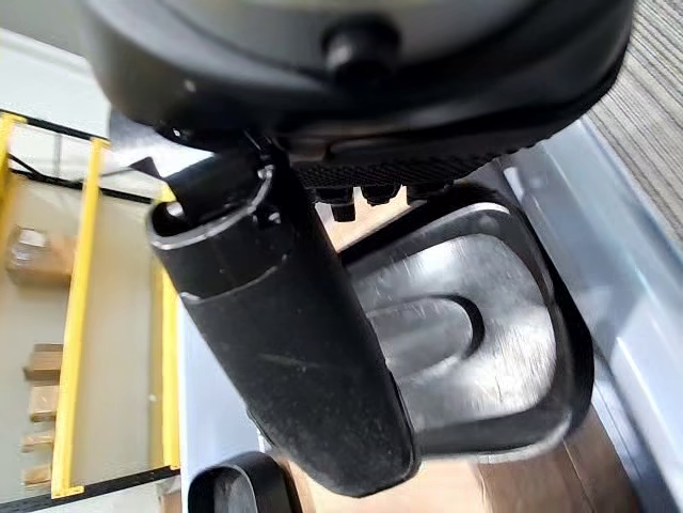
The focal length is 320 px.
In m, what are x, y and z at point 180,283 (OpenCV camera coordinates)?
(-0.032, 0.003, 0.065)

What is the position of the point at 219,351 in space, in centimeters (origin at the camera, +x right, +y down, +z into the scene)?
(-3.1, 2.2, 8.4)

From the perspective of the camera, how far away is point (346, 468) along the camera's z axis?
10.4 centimetres

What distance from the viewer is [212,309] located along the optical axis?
67 millimetres

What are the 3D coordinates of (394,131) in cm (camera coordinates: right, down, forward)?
(1.0, -2.6, 6.2)

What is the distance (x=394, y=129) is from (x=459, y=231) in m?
0.094

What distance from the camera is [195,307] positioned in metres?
0.067

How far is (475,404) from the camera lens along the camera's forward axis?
15.3 centimetres

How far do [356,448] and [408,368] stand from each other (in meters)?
0.064

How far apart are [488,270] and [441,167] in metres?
0.080

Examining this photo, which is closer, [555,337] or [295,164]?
[295,164]

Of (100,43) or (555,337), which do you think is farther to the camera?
(555,337)

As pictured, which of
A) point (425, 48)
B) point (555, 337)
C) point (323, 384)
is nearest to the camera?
point (425, 48)

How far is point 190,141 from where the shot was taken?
6.2 cm

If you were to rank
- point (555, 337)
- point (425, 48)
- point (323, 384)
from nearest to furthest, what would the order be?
point (425, 48) → point (323, 384) → point (555, 337)

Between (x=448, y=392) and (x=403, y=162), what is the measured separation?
0.426 ft

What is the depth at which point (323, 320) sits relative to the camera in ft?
0.285

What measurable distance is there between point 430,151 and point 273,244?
3.8 centimetres

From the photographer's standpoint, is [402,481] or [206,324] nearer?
[206,324]

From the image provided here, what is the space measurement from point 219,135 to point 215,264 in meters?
0.025

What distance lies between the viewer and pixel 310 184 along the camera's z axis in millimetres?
85

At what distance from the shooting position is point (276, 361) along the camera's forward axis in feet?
0.290

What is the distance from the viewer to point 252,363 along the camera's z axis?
8.8 cm
